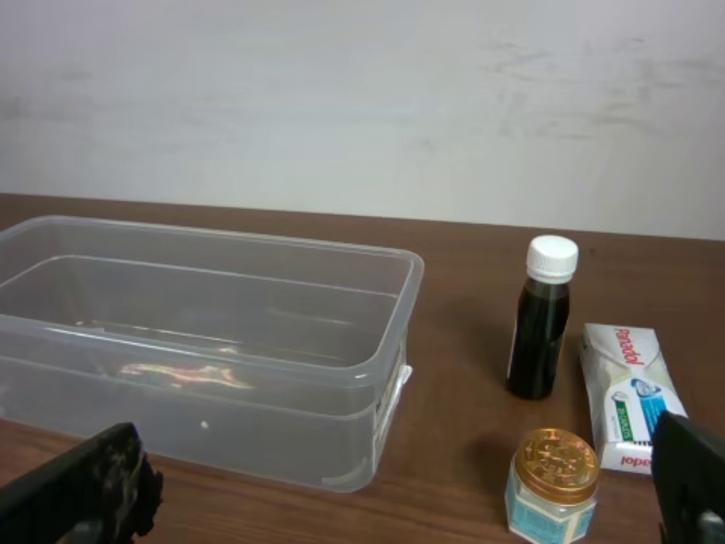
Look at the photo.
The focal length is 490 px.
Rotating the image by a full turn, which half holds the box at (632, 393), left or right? Right
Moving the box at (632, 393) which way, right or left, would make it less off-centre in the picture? Left
